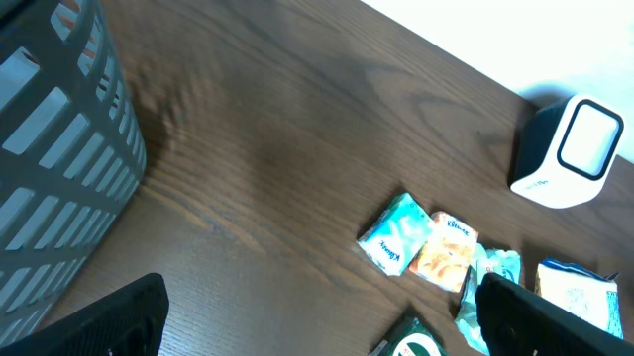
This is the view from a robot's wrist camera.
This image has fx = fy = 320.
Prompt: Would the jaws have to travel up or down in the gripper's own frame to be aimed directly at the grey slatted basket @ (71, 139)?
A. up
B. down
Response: A

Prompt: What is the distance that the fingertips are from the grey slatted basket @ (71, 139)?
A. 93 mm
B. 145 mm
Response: B

